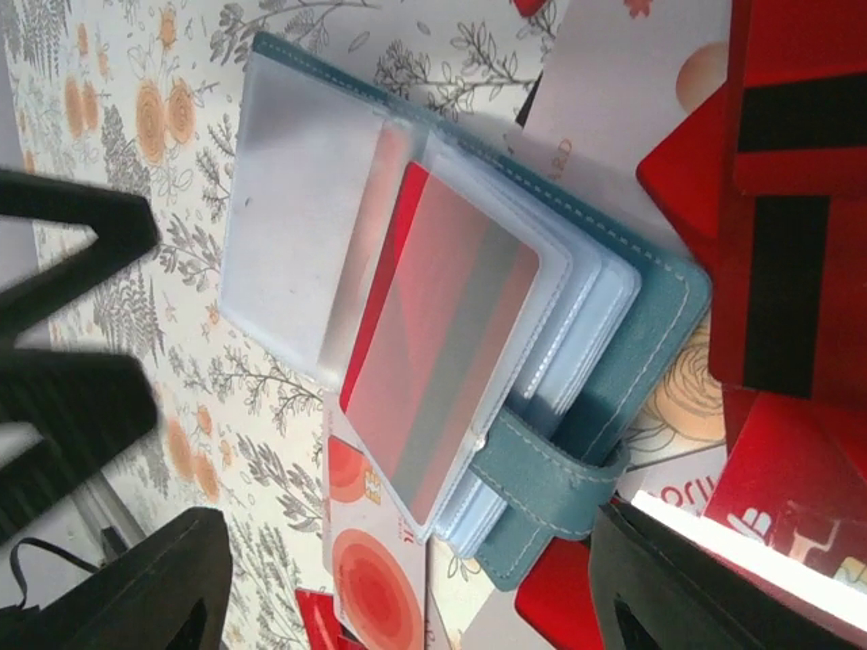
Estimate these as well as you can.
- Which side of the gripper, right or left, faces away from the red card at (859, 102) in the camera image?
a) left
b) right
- a) left
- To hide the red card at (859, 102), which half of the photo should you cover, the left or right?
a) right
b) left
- a) right
